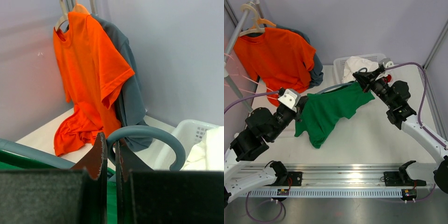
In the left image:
Point column 215, row 28 and point column 30, row 82: which of them is farther from the lens?
Options: point column 215, row 28 | point column 30, row 82
-> point column 30, row 82
Point column 80, row 116 and point column 187, row 16: which of them is farther from the lens?
Options: point column 80, row 116 | point column 187, row 16
-> point column 80, row 116
Point column 63, row 146 and point column 114, row 83: which of them is farther from the lens?
Options: point column 63, row 146 | point column 114, row 83
-> point column 63, row 146
Along the viewing direction, how far away is point column 146, row 101?
Options: 34.2 centimetres | 73.1 centimetres
-> 73.1 centimetres
Point column 215, row 28 from point column 30, row 82, distance?
Options: 22.0 centimetres | 38.3 centimetres | 12.6 centimetres | 66.7 centimetres
-> 66.7 centimetres
